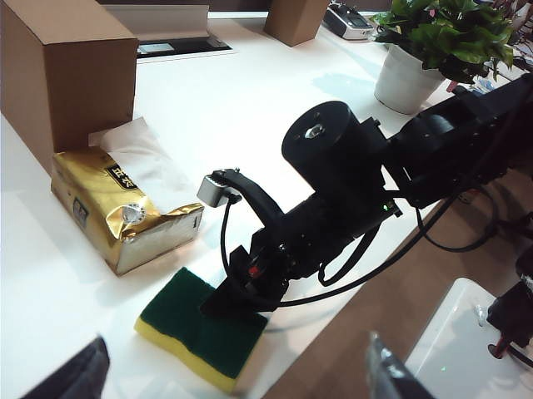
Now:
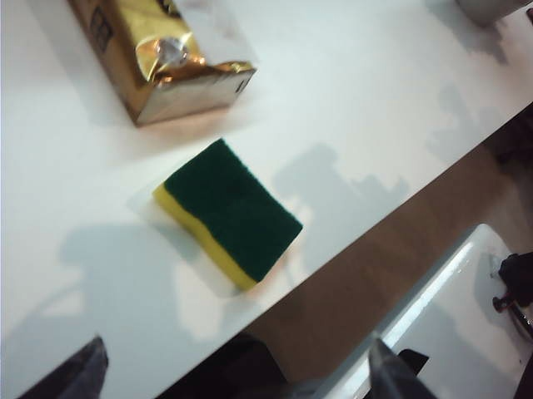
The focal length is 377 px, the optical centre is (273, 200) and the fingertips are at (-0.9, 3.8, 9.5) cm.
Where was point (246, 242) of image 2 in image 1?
[217, 345]
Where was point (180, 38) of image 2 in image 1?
[137, 202]
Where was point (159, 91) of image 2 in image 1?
[127, 244]
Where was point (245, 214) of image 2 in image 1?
[212, 322]
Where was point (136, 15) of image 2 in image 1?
[103, 195]
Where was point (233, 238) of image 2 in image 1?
[205, 345]
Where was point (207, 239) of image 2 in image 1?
[184, 353]
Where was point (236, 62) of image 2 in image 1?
[186, 206]
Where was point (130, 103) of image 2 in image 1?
[108, 259]
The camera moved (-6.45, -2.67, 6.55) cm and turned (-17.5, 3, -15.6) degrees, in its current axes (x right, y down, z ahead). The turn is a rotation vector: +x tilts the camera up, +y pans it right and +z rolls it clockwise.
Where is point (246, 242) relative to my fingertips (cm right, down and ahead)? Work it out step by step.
Same point in image 1: (217, 345)
Lens distortion: small
Without the rotation = (217, 345) rotated by (17.5, -3, 15.6) degrees = (181, 204)
Parallax in x = 181 - 246 = -65 px
Pixels from centre = 181 - 273 = -92 px
Depth = (focal length * move right - pixels from centre * move ahead) / parallax = (377 * (-6.45) - (-92) * 6.55) / (-65) = (-2431.65 - (-602.6)) / (-65) = -1829.05 / (-65) = 28.1 cm
Right of the camera = (x - centre x) * depth / focal length = (246 - 273) * 28.1 / 377 = -2.0 cm
Down from the camera = (y - centre y) * depth / focal length = (242 - 200) * 28.1 / 377 = 3.1 cm
From the fingertips = (right, down, depth) - fingertips = (-2.0, 3.1, 28.1) - (-0.9, 3.8, 9.5) = (-1.1, -0.7, 18.6) cm
Between the fingers? no
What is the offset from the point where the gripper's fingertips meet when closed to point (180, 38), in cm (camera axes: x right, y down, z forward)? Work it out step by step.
Same point in image 1: (137, 202)
Lens distortion: small
Without the rotation = (137, 202) rotated by (17.5, -3, 15.6) degrees = (126, 40)
Parallax in x = 126 - 180 = -54 px
Pixels from centre = 126 - 273 = -147 px
Depth = (focal length * move right - pixels from centre * move ahead) / parallax = (377 * (-6.45) - (-147) * 6.55) / (-54) = (-2431.65 - (-962.85)) / (-54) = -1468.8 / (-54) = 27.2 cm
Right of the camera = (x - centre x) * depth / focal length = (180 - 273) * 27.2 / 377 = -6.7 cm
Down from the camera = (y - centre y) * depth / focal length = (38 - 200) * 27.2 / 377 = -11.7 cm
From the fingertips = (right, down, depth) - fingertips = (-6.7, -11.7, 27.2) - (-0.9, 3.8, 9.5) = (-5.8, -15.5, 17.7) cm
Between the fingers? no
